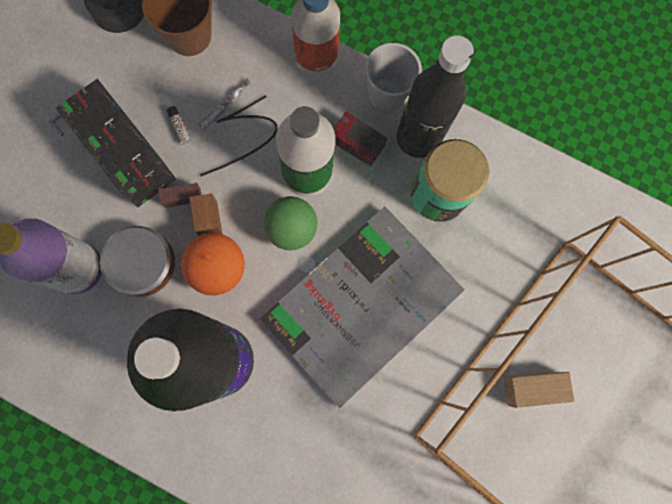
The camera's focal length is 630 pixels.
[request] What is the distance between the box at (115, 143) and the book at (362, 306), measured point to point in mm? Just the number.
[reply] 352
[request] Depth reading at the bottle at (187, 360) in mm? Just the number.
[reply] 499
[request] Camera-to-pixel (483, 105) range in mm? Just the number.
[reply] 1704
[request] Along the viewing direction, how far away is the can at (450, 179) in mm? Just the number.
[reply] 709
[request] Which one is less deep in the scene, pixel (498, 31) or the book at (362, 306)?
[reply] book at (362, 306)
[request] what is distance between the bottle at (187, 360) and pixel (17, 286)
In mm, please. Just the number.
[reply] 401
